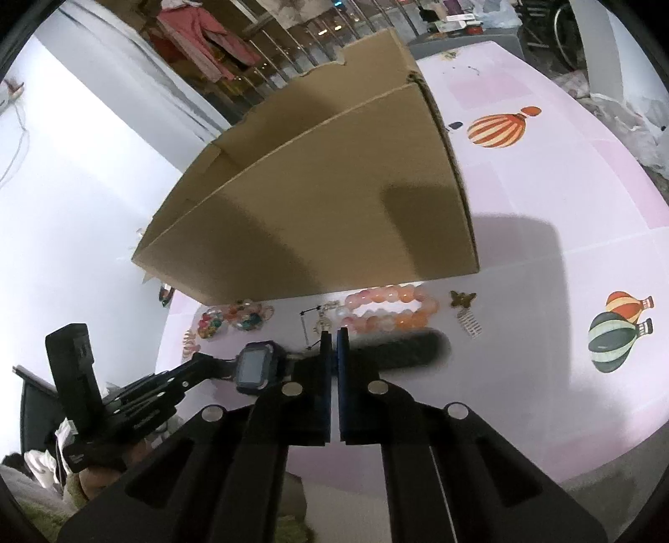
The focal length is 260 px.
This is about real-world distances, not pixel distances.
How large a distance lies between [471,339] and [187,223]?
17.0cm

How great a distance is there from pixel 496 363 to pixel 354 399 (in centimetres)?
7.8

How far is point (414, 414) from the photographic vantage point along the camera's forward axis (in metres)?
0.066

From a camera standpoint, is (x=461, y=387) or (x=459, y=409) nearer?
(x=459, y=409)

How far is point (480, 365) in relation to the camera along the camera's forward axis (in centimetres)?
10.7

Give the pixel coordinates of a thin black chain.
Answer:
[311, 310]

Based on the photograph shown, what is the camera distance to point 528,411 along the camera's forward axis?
0.082m

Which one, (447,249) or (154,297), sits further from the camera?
(154,297)

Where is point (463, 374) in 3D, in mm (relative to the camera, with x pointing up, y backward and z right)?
(-49, -111, 66)

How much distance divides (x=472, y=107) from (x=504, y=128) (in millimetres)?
62

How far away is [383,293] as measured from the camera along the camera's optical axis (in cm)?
15.9

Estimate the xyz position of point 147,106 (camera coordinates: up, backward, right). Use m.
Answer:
(0.903, -0.866, -0.972)

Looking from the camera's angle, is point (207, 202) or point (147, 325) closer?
point (207, 202)

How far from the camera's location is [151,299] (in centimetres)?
132.4

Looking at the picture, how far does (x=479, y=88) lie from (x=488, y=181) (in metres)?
0.186

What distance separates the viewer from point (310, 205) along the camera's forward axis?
0.348 ft

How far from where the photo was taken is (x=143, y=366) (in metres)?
1.199

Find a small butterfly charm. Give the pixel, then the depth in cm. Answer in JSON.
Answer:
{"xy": [462, 298], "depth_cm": 13.0}

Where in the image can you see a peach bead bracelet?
[389,309]

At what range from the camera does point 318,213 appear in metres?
0.110
